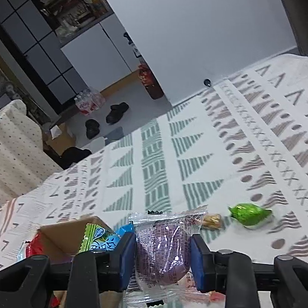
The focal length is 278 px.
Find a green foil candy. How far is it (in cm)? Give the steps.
Location: (248, 213)
Endpoints: (244, 226), (253, 203)
Size in the image = √((253 - 244)² + (226 - 203)²) = 25 px
Real size ≈ 3.1 cm
Distance = focal length × real size / size in the image = 278 × 3.1 / 25 = 34.5 cm
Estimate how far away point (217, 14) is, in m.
1.378
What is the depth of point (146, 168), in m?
0.610
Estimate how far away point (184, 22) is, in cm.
140.6
